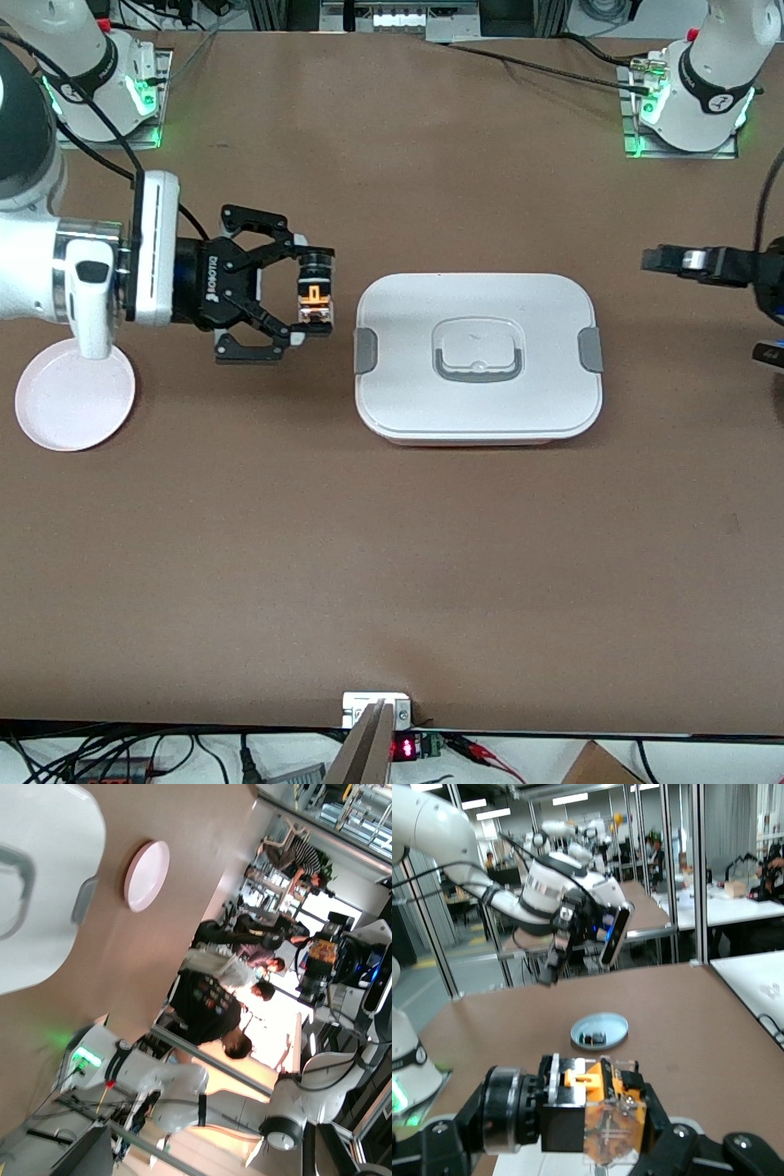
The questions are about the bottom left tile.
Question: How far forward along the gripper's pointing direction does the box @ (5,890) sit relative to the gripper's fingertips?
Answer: 17.2 centimetres

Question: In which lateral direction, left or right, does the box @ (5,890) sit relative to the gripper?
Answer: left

